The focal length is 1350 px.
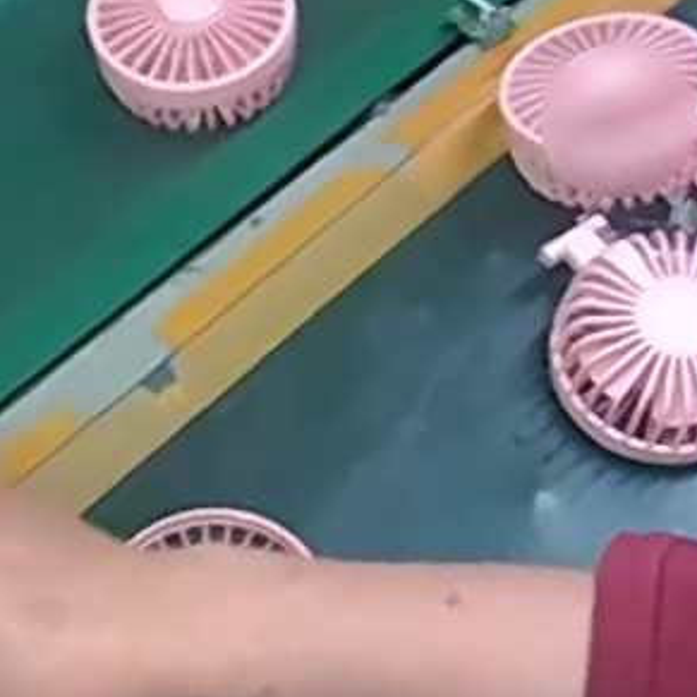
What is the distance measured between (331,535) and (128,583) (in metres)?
0.11

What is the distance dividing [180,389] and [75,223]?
0.19 meters

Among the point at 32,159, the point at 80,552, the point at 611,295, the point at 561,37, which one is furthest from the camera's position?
the point at 32,159

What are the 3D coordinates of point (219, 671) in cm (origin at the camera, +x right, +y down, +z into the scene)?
(-3.9, 9.8, 40.8)

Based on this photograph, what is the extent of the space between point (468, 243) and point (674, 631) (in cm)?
21.4

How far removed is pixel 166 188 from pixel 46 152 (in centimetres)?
6.2

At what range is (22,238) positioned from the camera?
68.9 centimetres

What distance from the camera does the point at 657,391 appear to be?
502 mm

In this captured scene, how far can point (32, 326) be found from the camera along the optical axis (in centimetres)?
69.7

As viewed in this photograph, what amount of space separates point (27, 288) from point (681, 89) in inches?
13.53

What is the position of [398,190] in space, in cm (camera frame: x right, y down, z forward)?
(2.2, -6.8, 58.1)

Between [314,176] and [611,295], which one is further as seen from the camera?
[314,176]

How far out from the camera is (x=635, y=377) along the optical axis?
1.654 feet

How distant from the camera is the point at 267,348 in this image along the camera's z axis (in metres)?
0.54

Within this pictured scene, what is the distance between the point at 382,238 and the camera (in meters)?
0.56

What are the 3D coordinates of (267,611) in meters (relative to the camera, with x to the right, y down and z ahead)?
(-0.025, 0.081, 0.416)

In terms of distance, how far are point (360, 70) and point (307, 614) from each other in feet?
1.11

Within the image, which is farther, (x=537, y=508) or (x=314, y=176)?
(x=314, y=176)

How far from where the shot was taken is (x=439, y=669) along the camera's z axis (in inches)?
16.34

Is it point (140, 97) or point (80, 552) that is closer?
point (80, 552)

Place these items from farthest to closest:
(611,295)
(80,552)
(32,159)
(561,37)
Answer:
(32,159)
(561,37)
(611,295)
(80,552)

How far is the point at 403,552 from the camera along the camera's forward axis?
1.688ft

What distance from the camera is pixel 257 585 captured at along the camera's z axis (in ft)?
1.39
